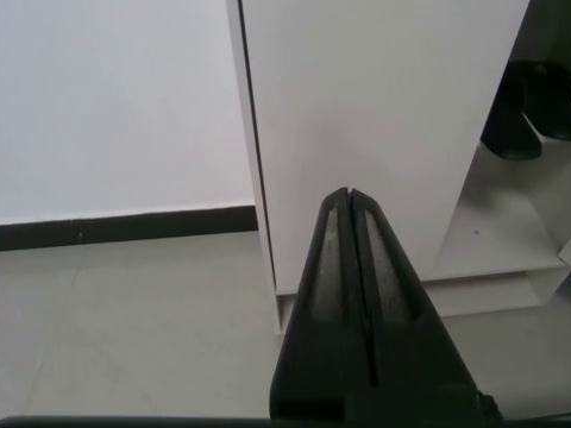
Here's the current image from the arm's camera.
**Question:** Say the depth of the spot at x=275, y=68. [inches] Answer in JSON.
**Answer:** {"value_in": 12.3}

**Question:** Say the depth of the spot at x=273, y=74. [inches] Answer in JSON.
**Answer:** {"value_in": 12.5}

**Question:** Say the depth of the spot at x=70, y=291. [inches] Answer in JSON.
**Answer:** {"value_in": 28.0}

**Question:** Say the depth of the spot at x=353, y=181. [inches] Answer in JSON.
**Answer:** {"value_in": 15.9}

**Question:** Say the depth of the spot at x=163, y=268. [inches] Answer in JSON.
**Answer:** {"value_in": 28.8}

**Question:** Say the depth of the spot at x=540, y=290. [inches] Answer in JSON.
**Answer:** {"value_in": 25.4}

